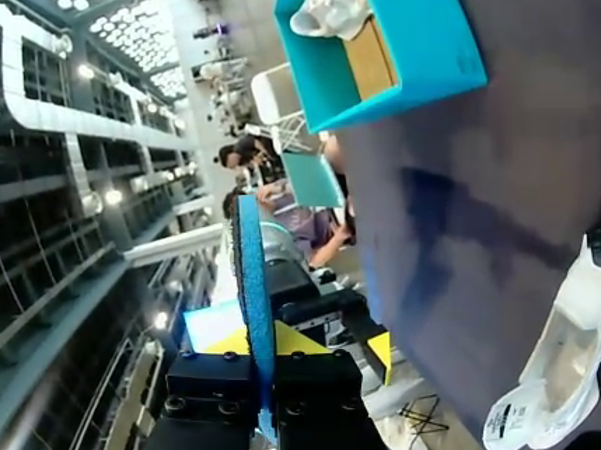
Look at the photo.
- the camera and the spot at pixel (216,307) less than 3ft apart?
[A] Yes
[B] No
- [B] No
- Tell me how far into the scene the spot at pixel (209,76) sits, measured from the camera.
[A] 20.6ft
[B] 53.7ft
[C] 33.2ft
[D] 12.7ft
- [A] 20.6ft
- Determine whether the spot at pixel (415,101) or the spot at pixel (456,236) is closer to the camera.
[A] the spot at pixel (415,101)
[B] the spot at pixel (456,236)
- [A] the spot at pixel (415,101)
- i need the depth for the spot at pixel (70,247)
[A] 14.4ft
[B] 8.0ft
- [A] 14.4ft
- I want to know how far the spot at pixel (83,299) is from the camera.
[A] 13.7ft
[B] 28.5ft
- [A] 13.7ft
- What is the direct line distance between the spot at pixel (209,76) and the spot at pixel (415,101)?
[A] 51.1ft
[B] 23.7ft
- [B] 23.7ft
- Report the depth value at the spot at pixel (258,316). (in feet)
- 0.3ft
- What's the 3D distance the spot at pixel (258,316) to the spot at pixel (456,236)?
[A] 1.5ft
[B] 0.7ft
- [A] 1.5ft
